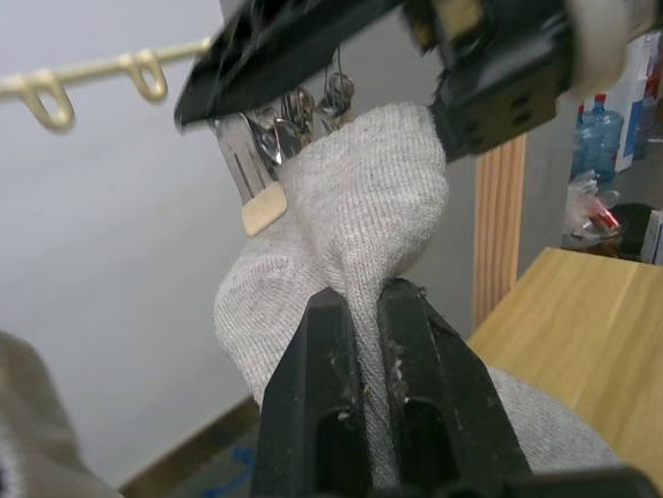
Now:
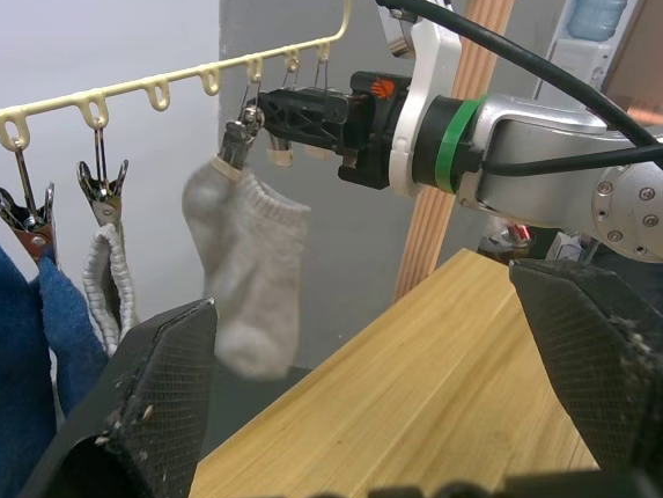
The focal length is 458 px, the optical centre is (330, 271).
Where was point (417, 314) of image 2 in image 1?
[507, 339]
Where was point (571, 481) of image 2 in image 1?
on the gripper
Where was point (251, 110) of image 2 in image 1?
moved
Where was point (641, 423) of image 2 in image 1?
on the gripper
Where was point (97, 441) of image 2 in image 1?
on the gripper
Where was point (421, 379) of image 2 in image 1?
hidden
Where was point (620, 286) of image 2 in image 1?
on the gripper
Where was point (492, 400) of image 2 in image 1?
[643, 442]
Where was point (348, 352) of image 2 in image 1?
hidden
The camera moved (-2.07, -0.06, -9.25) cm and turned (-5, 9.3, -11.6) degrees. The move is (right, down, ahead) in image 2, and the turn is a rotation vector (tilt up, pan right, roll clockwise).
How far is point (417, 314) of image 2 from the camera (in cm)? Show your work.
Match in image 1: (507, 339)
Lens distortion: small
Corrected for the turn = (507, 339) rotated by (5, -9.3, 11.6) degrees = (413, 322)
Parallax in y = 322 − 314 = 8 px, too small to triangulate
Depth ≈ 54.6 cm
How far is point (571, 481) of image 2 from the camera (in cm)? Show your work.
Match in image 1: it moves with the camera, so can't triangulate
Depth ≈ 5.4 cm
